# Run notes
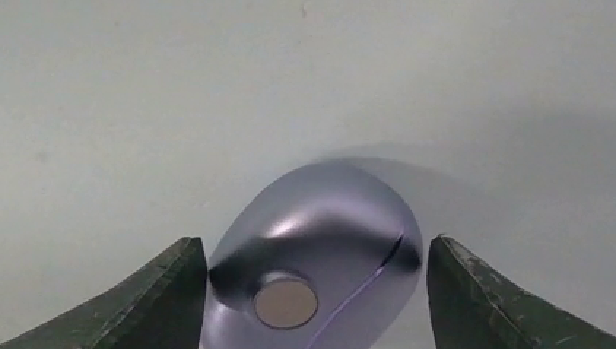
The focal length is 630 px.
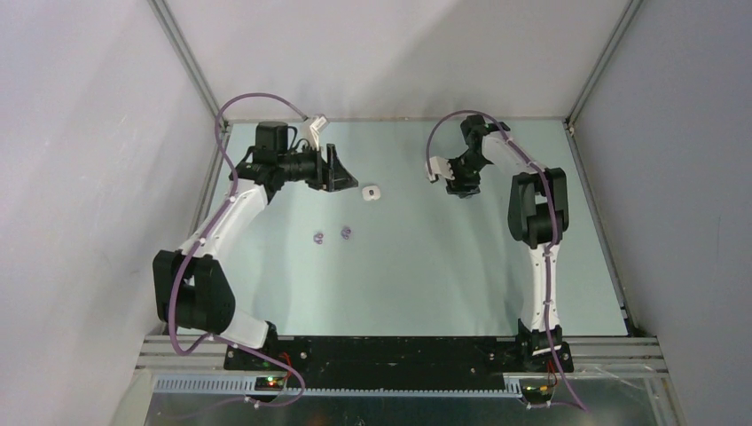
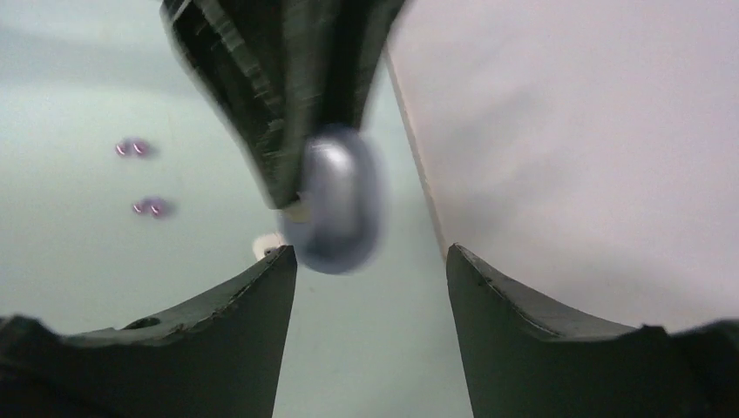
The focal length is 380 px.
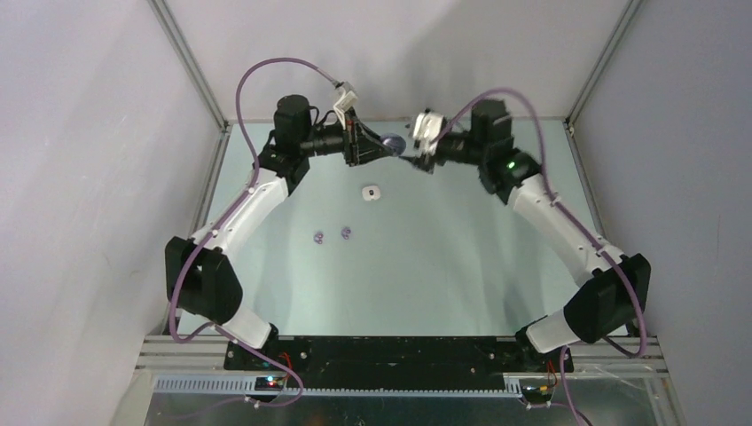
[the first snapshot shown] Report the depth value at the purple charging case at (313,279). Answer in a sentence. From the lens, the purple charging case at (313,279) is about 0.148 m away.
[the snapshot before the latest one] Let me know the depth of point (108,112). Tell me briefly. The depth of point (108,112) is 0.424 m.
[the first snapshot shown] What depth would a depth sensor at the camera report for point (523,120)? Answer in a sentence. Seen from the camera, point (523,120) lies at a depth of 0.162 m.
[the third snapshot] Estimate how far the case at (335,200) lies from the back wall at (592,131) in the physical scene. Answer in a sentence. A string stretched from the back wall at (592,131) to the case at (335,200) would measure 0.452 m.
